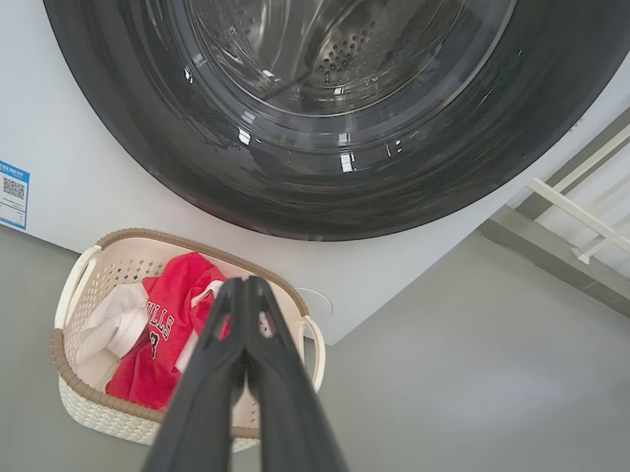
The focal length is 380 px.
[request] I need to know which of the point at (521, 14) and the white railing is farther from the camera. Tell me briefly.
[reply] The white railing is deeper.
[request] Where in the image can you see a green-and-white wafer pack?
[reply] I can't answer that: there isn't a green-and-white wafer pack in the photo.
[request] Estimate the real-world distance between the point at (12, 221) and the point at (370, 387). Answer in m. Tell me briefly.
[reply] Around 0.669 metres.
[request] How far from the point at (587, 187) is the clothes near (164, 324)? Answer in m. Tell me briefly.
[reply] Just about 1.521 metres.
